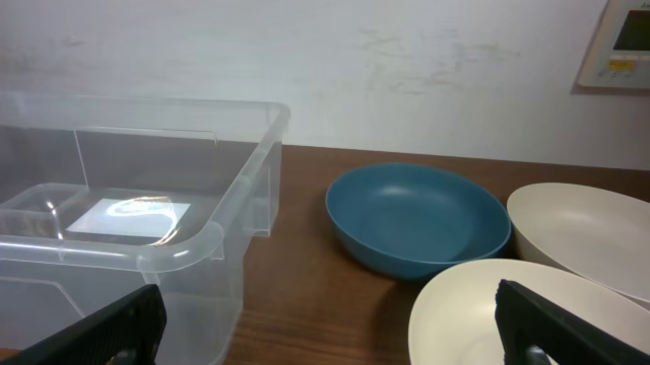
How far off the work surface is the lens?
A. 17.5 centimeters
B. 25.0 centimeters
B. 25.0 centimeters
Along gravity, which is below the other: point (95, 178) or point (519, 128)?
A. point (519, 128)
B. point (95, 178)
B. point (95, 178)
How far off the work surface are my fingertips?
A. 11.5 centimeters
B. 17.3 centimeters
B. 17.3 centimeters
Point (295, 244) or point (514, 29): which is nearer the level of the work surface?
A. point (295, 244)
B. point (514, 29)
A. point (295, 244)
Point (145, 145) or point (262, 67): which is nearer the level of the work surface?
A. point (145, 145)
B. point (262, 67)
A. point (145, 145)
